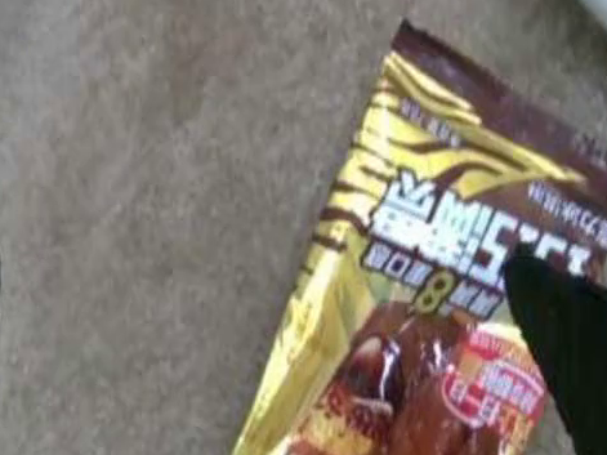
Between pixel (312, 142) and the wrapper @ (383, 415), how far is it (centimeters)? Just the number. 8.0
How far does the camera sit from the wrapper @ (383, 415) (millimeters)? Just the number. 179
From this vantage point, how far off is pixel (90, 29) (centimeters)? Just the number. 25.6
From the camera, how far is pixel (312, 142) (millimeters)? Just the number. 226
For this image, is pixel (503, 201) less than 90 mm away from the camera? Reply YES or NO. NO
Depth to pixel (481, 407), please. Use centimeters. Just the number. 17.8
